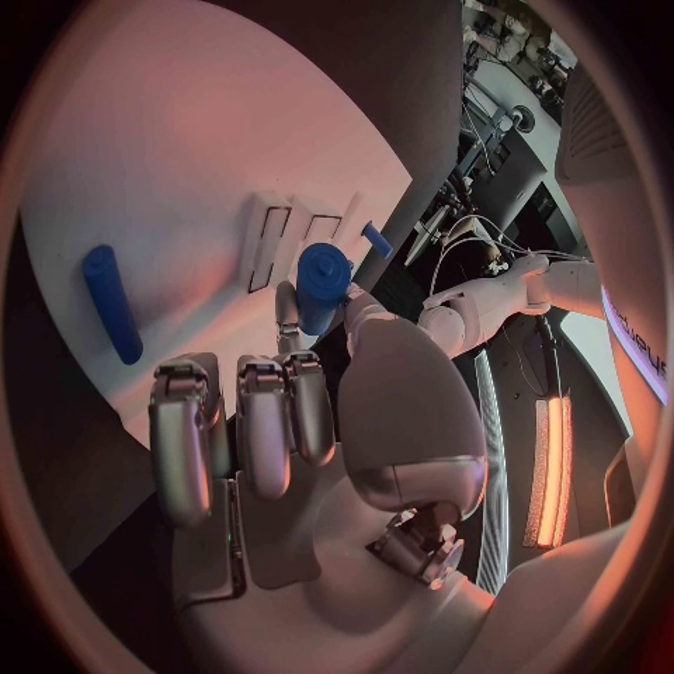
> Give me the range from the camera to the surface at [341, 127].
approx. 9.7 centimeters
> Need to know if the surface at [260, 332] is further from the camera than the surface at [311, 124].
yes
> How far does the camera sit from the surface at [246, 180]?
approx. 7.9 centimeters
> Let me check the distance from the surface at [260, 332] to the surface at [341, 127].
approx. 17.6 centimeters
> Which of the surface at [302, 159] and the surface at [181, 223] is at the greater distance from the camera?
the surface at [302, 159]
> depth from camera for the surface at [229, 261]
approx. 10.7 centimeters
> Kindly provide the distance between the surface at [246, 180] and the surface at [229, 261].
approx. 4.4 centimeters
